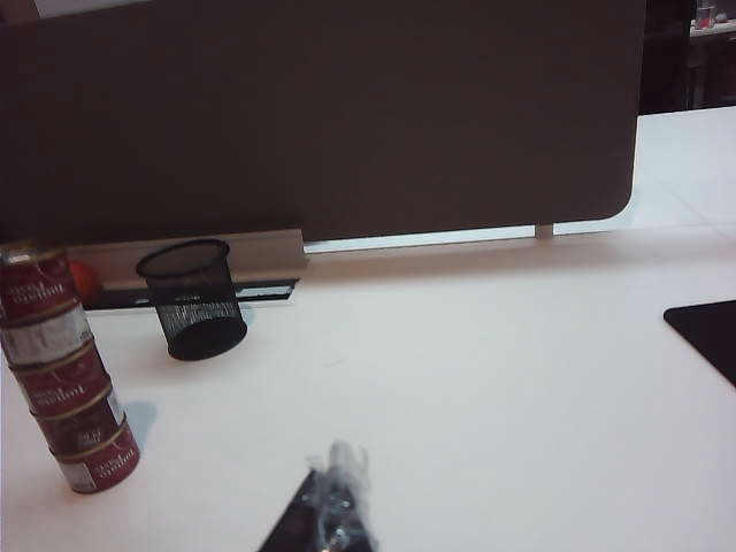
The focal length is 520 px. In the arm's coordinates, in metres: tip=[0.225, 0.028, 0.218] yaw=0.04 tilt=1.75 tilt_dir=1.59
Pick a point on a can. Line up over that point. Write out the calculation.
Can: at (93, 470)
Going straight down, the gripper lands: below the image
Gap right in the image ≈ -0.227 m
Gap up in the image ≈ 0.225 m
Image right, in the arm's axes = (cos(yaw), sin(yaw)) = (cos(0.04), sin(0.04)) = (0.999, 0.040)
Image up, in the arm's axes = (-sin(yaw), cos(yaw)) = (-0.040, 0.999)
Move = gap right × image right + gap up × image up = -0.227 × (0.999, 0.040) + 0.225 × (-0.040, 0.999) = (-0.236, 0.216) m
New position = tip + move = (0.225, 0.028) + (-0.236, 0.216) = (-0.011, 0.244) m
Distance to move = √((-0.236)² + 0.216²) = 0.320 m
Lined up already (within 0.02 m)? 0.320 ≥ 0.02, so no
